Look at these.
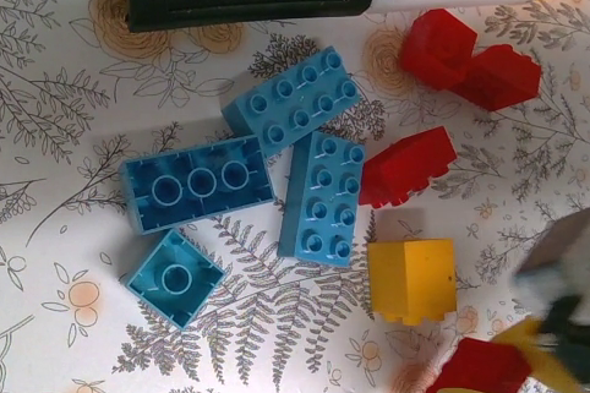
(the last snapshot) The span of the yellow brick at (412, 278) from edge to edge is 4.3 cm.
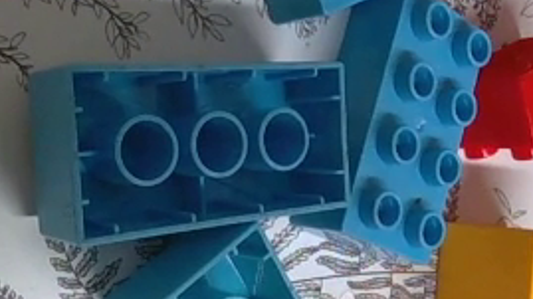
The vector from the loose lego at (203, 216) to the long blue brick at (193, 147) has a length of 1.4 cm.
